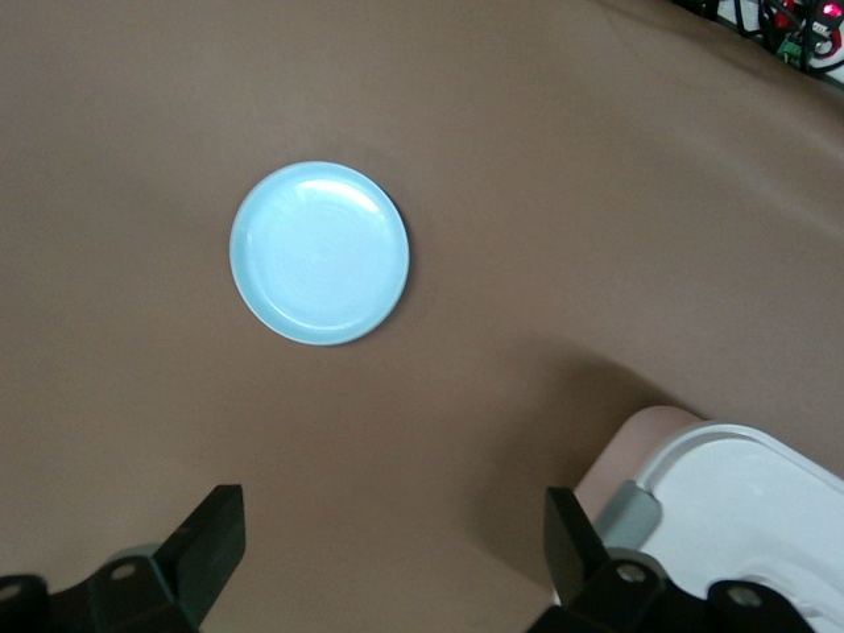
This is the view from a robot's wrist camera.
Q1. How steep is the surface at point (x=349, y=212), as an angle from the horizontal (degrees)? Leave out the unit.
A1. 5

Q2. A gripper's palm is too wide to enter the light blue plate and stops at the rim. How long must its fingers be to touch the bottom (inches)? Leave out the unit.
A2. 0.4

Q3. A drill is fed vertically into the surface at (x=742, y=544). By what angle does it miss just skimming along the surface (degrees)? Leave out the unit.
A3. 88

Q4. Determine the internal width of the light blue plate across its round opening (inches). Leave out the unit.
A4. 6.8

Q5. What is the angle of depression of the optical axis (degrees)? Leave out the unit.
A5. 82

